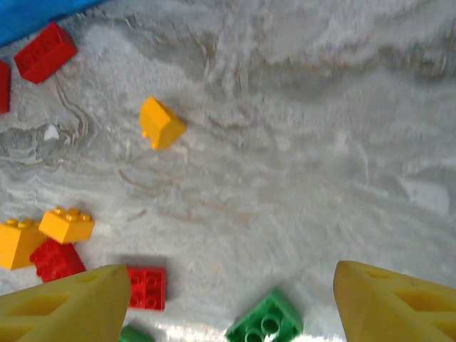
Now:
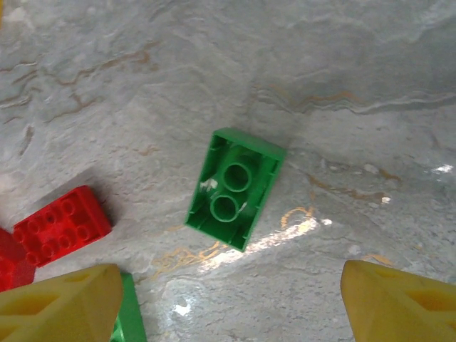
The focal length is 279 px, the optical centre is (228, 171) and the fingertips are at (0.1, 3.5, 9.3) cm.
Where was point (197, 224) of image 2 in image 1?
[231, 339]
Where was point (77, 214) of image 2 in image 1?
[155, 289]
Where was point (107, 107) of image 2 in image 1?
[205, 229]
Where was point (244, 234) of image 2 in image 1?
out of view
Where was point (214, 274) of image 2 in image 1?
out of view
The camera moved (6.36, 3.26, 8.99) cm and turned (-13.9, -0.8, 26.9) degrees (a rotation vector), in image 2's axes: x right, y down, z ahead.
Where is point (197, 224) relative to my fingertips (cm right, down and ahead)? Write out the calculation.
In image 1: (231, 339)
Lens distortion: small
Corrected for the turn = (231, 339) rotated by (13.9, 0.8, -26.9) degrees = (288, 242)
Shift in x = 288 − 197 = 91 px
Pixels from centre = 288 − 228 = 60 px
Depth = (focal length × move right − pixels from centre × move ahead) ÷ shift = (279 × 6.36 − 60 × 8.99) ÷ 91 = (1774.44 − 539.4) ÷ 91 = 1235.04 ÷ 91 = 13.6 cm
Right of the camera = (x − centre x) × depth ÷ focal length = (197 − 228) × 13.6 ÷ 279 = -1.5 cm
Down from the camera = (y − centre y) × depth ÷ focal length = (224 − 171) × 13.6 ÷ 279 = 2.6 cm
Offset = (right, down, depth) − fingertips = (-1.5, 2.6, 13.6) − (0.1, 3.5, 9.3) = (-1.6, -0.9, 4.3) cm
Between the fingers? no
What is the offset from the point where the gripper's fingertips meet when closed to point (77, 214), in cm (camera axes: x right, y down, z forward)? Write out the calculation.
In image 1: (155, 289)
Lens distortion: small
Corrected for the turn = (155, 289) rotated by (13.9, 0.8, -26.9) degrees = (206, 235)
Shift in x = 206 − 77 = 129 px
Pixels from centre = 206 − 228 = -22 px
Depth = (focal length × move right − pixels from centre × move ahead) ÷ shift = (279 × 6.36 − (-22) × 8.99) ÷ 129 = (1774.44 − (-197.78)) ÷ 129 = 1972.22 ÷ 129 = 15.3 cm
Right of the camera = (x − centre x) × depth ÷ focal length = (77 − 228) × 15.3 ÷ 279 = -8.3 cm
Down from the camera = (y − centre y) × depth ÷ focal length = (214 − 171) × 15.3 ÷ 279 = 2.4 cm
Offset = (right, down, depth) − fingertips = (-8.3, 2.4, 15.3) − (0.1, 3.5, 9.3) = (-8.4, -1.1, 6.0) cm
Between the fingers? no
